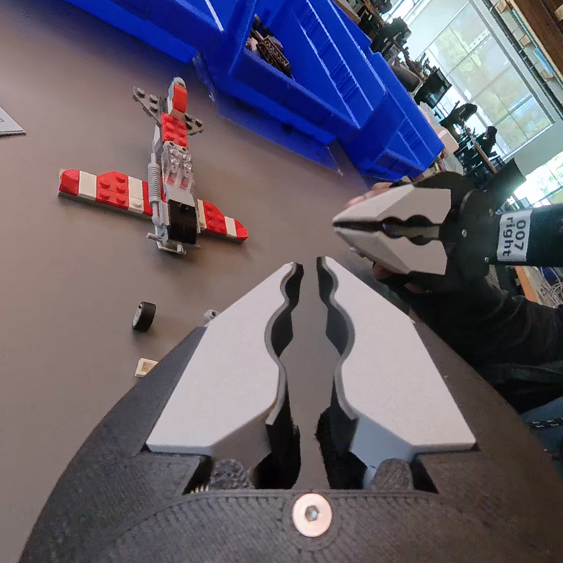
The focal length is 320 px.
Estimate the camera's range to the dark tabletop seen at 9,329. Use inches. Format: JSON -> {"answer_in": 5.5}
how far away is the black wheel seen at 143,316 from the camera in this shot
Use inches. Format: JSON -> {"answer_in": 6.3}
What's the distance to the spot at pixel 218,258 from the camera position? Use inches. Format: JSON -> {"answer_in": 9.1}
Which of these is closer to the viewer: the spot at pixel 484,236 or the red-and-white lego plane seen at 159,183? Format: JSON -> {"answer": "red-and-white lego plane seen at 159,183"}
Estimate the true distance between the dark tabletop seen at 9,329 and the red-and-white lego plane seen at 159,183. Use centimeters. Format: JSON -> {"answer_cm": 11.0}
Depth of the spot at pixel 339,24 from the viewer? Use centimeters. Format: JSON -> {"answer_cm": 47.6}
